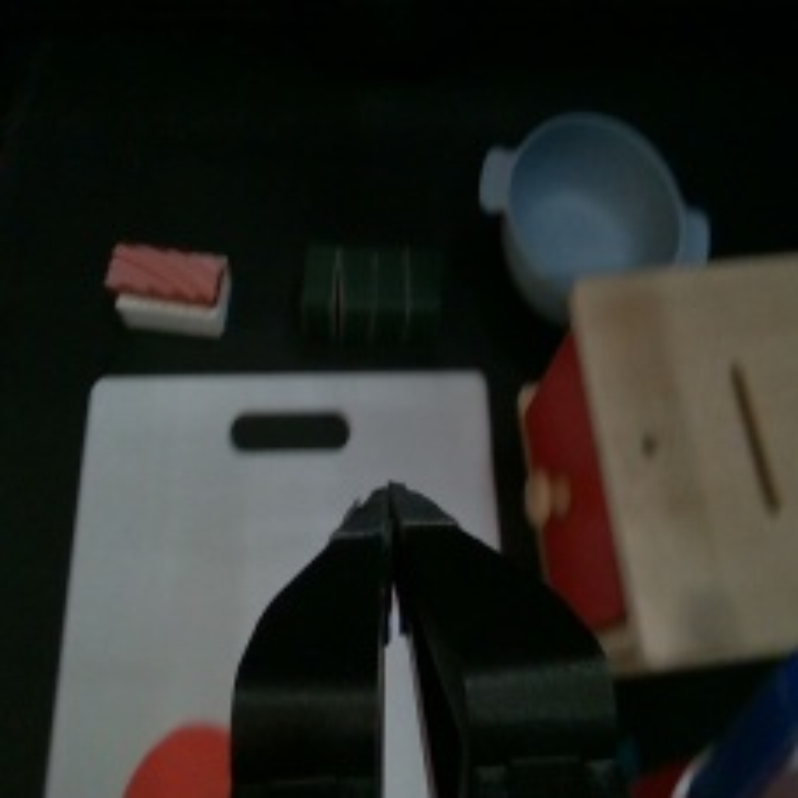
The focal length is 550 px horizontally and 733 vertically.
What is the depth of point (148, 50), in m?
0.459
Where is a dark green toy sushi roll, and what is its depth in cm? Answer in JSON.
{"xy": [369, 281], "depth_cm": 36.5}
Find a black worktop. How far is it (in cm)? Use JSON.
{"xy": [264, 159], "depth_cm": 42.8}
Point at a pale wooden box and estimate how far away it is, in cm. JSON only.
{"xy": [715, 414], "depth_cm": 26.2}
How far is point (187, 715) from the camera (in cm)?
31.7
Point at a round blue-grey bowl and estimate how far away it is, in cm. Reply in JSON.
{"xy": [596, 201], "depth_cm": 40.8}
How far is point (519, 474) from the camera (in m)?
0.357
